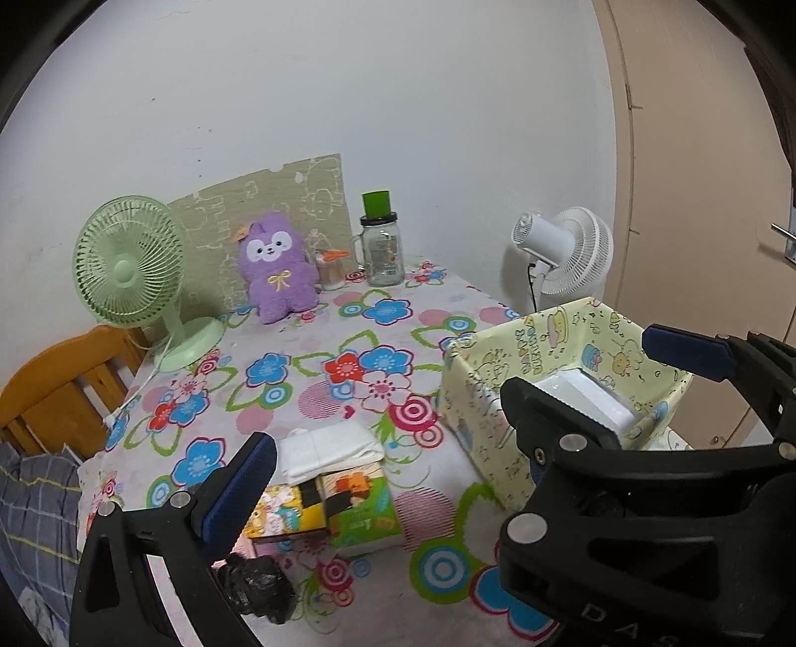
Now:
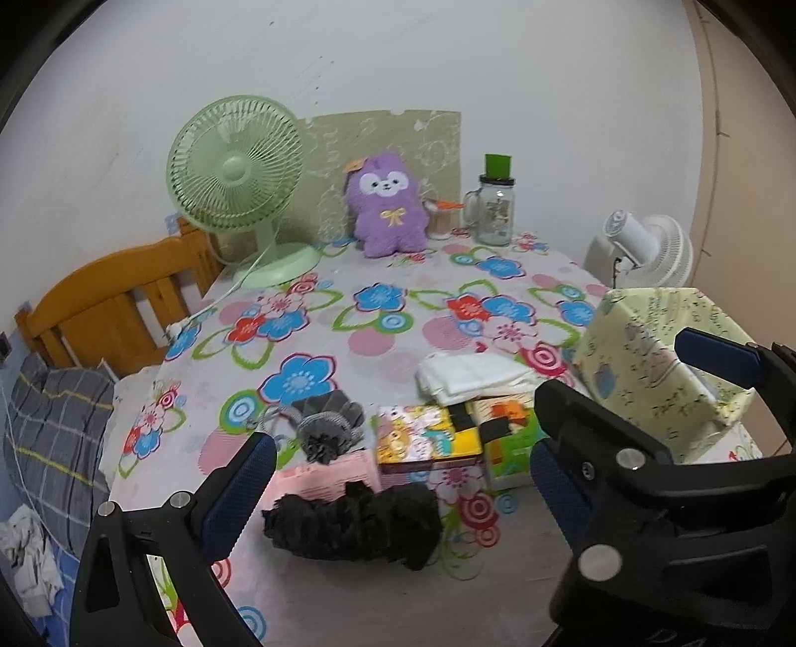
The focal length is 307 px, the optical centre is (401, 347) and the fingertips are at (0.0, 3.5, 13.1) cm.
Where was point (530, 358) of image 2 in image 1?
[397, 415]
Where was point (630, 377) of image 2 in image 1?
[481, 435]
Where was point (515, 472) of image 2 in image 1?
[353, 544]
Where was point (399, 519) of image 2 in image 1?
[253, 585]
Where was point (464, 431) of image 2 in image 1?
[310, 507]
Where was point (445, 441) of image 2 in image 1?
[293, 518]
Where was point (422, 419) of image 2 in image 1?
[278, 497]
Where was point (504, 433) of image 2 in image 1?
[346, 507]
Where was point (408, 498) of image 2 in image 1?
[255, 570]
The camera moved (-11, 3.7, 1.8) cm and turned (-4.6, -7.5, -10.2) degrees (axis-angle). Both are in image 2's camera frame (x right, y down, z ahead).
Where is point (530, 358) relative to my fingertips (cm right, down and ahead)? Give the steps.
In image 1: (397, 415)
Lens distortion: too large to triangulate
Estimated depth ≈ 30.9 cm
Right of the camera ≈ 13.8 cm
Down from the camera ≈ 1.1 cm
Offset = (right, down, depth) − fingertips = (13.8, 1.1, 30.9) − (0.0, 3.5, 13.1) = (13.8, -2.4, 17.8) cm
Between the fingers? no
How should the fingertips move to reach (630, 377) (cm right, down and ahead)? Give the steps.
In image 1: (481, 435)
Lens distortion: too large to triangulate
Estimated depth ≈ 19.9 cm
Right of the camera ≈ 18.7 cm
Down from the camera ≈ 2.4 cm
Offset = (right, down, depth) − fingertips = (18.7, 2.4, 19.9) − (0.0, 3.5, 13.1) = (18.7, -1.1, 6.8) cm
Between the fingers? no
